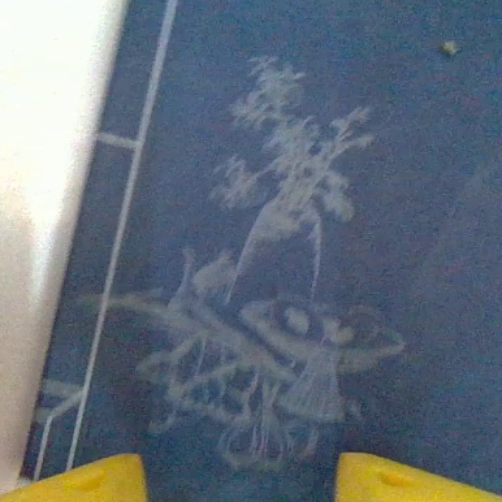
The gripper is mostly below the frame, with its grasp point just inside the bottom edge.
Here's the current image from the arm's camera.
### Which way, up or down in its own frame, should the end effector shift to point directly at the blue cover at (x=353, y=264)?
For pointing at the blue cover at (x=353, y=264), the required vertical shift in the gripper's own frame is up.

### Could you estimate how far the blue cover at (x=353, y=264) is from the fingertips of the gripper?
Measured from the fingertips, the blue cover is 46 mm away.

